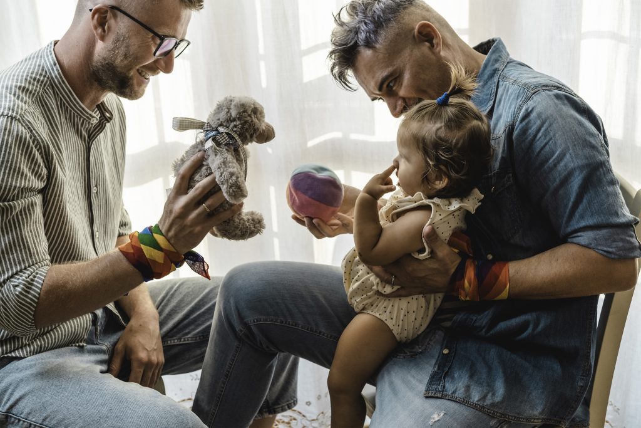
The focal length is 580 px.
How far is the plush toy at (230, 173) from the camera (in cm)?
116.9
